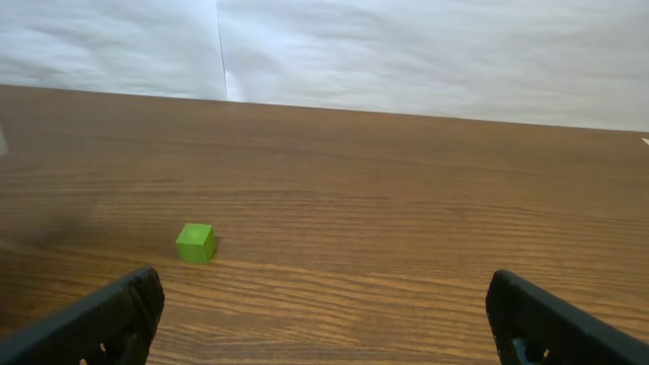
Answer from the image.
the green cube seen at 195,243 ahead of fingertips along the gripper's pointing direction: 0.172m
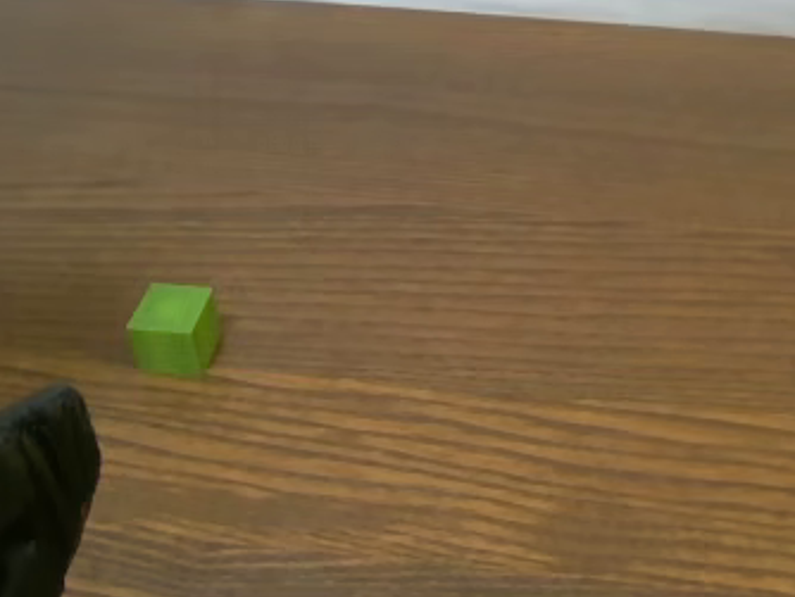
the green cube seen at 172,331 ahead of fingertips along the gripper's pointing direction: 0.172m
